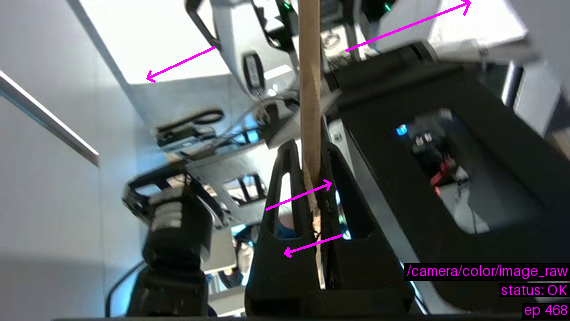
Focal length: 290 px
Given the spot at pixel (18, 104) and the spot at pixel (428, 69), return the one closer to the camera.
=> the spot at pixel (428, 69)
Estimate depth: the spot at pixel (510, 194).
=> 24.5cm, roughly.
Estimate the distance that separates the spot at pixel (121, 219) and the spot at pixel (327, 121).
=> Close to 62.7cm.
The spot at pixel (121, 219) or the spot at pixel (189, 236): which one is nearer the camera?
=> The spot at pixel (189, 236).
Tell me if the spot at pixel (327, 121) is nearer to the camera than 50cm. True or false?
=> true
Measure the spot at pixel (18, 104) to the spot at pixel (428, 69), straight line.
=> About 56.8cm, straight-line.
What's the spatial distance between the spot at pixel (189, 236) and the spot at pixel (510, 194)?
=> Just about 33.8cm.
